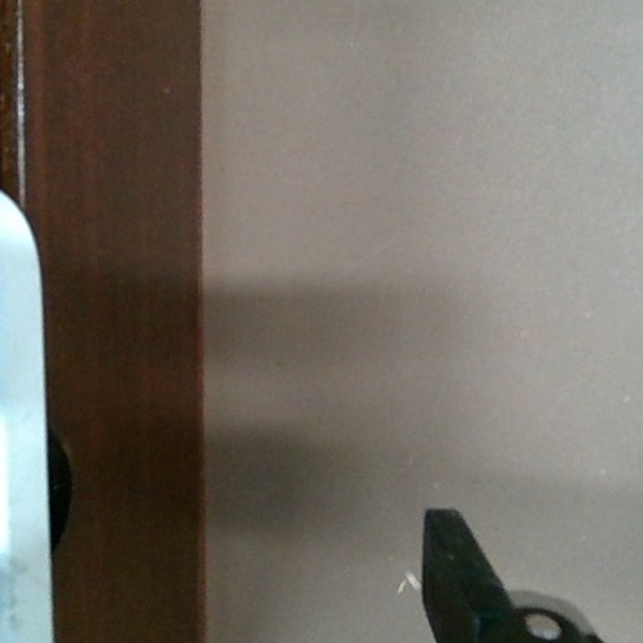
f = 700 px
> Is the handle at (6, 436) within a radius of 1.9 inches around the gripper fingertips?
No
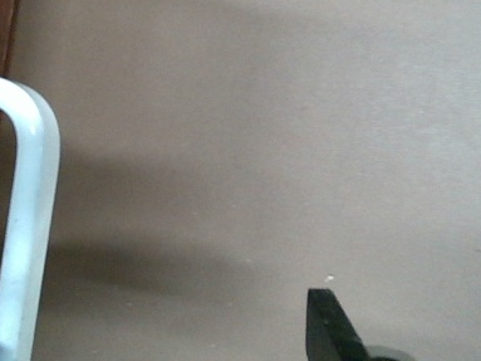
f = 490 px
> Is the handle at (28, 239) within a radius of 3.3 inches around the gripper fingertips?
Yes
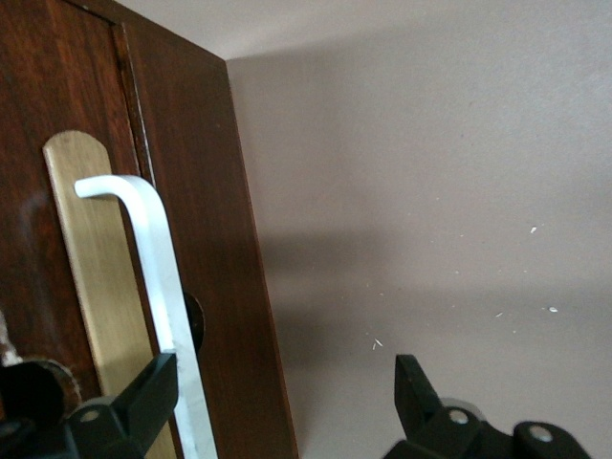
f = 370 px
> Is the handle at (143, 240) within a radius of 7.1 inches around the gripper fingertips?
Yes
